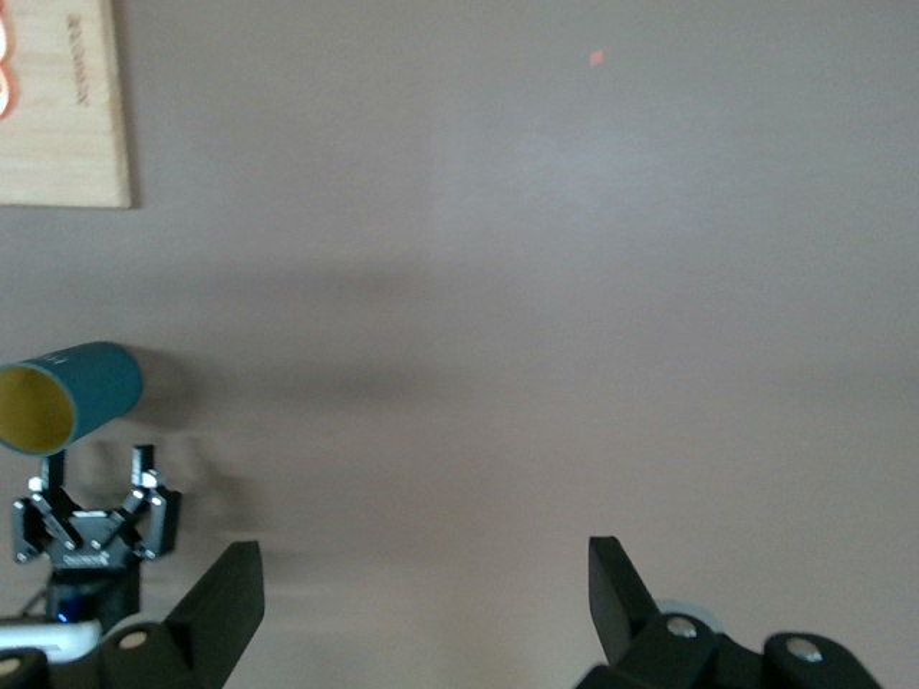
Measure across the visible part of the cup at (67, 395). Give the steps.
Actual size ≈ 7.8 cm
Edge pixels: (55, 351), (78, 437)
Apparent size = √((78 - 55)² + (437 - 351)²) = 89 px
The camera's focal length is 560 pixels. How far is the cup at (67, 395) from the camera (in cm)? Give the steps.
Depth = focal length × actual size / apparent size = 560 × 7.8 / 89 = 49.1 cm
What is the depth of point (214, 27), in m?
0.469
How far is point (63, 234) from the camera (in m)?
0.514
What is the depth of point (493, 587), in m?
0.589
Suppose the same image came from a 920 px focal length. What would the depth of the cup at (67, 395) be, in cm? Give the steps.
Depth = focal length × actual size / apparent size = 920 × 7.8 / 89 = 80.6 cm
